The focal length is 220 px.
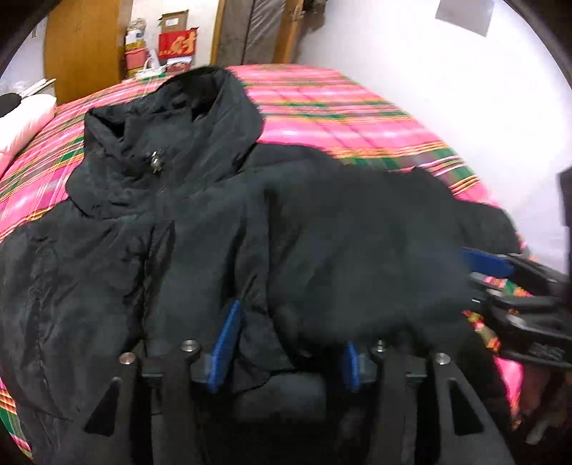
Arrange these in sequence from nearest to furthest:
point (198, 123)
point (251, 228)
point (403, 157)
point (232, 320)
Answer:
point (232, 320), point (251, 228), point (198, 123), point (403, 157)

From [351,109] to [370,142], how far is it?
0.623ft

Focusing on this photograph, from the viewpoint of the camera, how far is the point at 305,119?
43.0 centimetres

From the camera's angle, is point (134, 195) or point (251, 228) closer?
point (251, 228)

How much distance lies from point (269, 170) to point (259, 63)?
303.1 cm

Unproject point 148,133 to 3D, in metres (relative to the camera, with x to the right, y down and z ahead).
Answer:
(-0.170, -0.143, 0.214)

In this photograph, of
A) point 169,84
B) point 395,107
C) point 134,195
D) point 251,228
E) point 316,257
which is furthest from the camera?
point 395,107

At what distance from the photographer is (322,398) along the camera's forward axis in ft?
0.31

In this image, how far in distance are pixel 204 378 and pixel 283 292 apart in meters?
0.07

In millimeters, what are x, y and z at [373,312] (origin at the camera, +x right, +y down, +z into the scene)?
(43, 32, 96)

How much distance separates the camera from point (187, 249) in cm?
13.7

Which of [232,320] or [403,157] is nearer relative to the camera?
[232,320]

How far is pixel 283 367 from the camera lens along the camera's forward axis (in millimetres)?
105

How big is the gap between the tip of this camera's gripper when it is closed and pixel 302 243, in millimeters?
38

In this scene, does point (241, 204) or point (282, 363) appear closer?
point (282, 363)

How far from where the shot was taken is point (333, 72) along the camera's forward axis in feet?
2.47

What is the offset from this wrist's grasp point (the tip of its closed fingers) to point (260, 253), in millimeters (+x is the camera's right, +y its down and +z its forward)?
(-14, -30, 8)

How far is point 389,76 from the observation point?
1052 mm

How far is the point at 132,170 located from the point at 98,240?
99 millimetres

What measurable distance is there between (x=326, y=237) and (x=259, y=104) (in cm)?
47.5

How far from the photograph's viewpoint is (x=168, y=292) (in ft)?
0.39

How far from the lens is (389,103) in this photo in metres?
0.58

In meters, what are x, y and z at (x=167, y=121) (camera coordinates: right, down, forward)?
(-0.150, -0.162, 0.225)

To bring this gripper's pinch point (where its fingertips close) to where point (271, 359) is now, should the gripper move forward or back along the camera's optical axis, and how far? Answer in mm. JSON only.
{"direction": "back", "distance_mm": 25}

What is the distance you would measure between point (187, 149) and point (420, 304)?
247 mm

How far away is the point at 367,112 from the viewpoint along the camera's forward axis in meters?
0.51

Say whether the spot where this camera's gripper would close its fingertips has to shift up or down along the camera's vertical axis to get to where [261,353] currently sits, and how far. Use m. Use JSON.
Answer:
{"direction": "down", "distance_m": 0.023}
